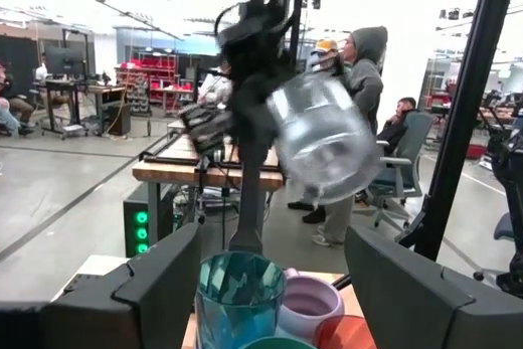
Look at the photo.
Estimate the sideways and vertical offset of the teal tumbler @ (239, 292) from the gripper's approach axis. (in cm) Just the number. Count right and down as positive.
(-2.1, 17.7)
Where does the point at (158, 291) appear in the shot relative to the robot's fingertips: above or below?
below
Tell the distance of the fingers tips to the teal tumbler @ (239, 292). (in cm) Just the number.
26.6
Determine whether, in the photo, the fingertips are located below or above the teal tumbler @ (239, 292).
above
